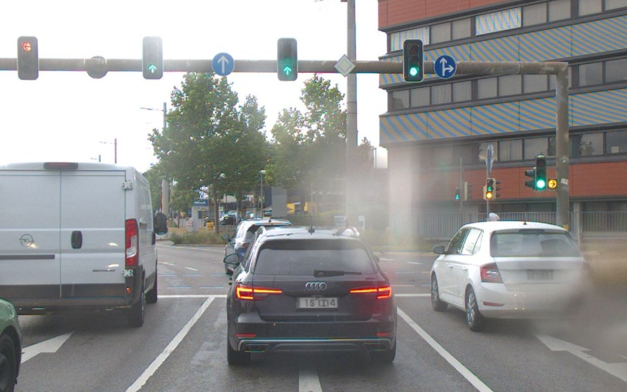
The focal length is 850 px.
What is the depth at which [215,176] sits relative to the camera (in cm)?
5290

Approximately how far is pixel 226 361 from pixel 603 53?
46062mm

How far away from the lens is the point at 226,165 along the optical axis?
51339mm

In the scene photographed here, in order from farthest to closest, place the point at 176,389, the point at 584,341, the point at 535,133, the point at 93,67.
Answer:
the point at 535,133, the point at 93,67, the point at 584,341, the point at 176,389

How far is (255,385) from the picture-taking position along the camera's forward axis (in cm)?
790

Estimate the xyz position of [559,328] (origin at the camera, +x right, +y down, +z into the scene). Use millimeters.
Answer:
(3230, 1656, 11147)

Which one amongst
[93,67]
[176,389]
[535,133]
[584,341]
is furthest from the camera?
[535,133]

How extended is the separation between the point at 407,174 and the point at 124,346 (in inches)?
1965

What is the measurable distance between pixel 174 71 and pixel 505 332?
44.0 ft

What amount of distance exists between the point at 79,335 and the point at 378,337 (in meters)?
5.04

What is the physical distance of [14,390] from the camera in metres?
6.74

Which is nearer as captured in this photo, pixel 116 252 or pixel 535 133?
pixel 116 252

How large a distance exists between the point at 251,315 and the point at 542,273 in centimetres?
470

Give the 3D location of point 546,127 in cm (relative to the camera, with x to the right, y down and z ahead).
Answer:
(1425, -396, 5220)

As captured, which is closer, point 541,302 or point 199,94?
point 541,302

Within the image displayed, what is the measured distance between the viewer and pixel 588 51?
50.3m

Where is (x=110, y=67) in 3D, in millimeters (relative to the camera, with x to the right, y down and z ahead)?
(-5202, -3130, 22047)

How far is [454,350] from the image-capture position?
9.85m

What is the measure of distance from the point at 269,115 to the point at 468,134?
13.2m

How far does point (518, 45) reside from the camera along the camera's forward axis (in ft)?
176

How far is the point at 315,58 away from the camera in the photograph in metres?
22.3

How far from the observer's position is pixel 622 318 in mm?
10982

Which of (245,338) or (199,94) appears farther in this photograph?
(199,94)
